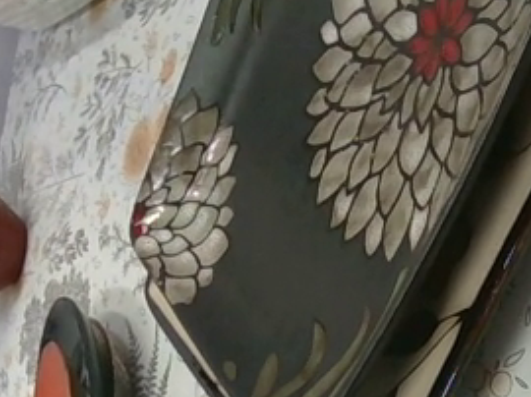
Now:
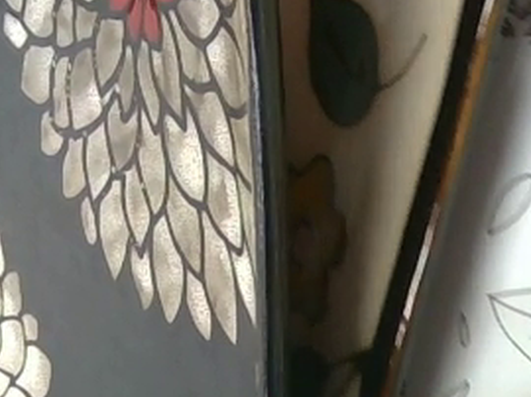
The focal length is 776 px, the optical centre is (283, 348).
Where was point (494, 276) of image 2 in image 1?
out of view
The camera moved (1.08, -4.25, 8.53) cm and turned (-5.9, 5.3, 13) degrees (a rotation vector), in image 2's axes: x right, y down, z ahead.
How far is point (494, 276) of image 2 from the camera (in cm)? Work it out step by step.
In image 1: out of view, so can't triangulate
Depth by eye ≈ 13.6 cm
